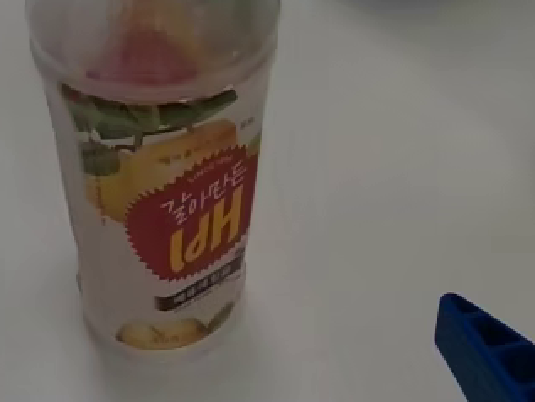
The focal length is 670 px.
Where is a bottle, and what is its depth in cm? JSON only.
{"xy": [152, 29], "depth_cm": 14.9}
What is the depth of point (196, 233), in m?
0.20
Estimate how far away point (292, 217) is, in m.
0.31
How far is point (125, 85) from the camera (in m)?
0.15
